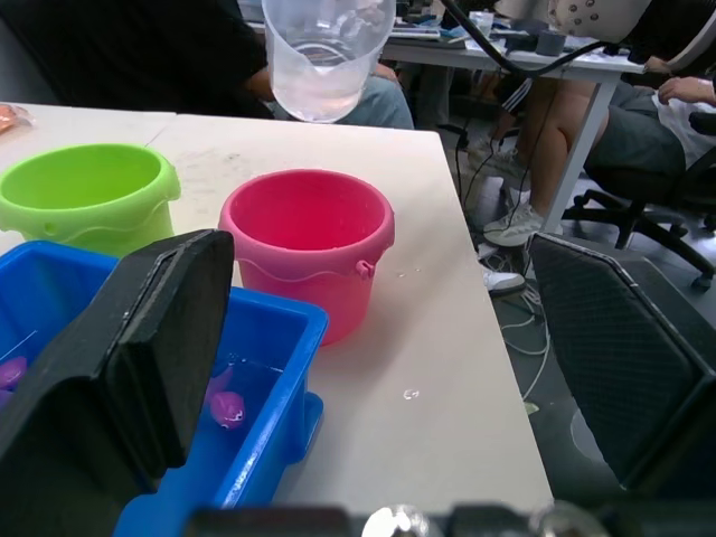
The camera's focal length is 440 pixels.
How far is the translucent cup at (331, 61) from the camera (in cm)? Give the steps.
True size ≈ 8.1 cm
Opposite edges: (269, 61), (376, 61)
Apparent size = 376 - 269 = 107 px
Distance from the camera = focal length · true size / apparent size = 440 · 8.1 / 107 = 33.3 cm
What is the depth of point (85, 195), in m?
0.34
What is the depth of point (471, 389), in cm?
27.6
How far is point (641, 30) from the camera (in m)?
0.28
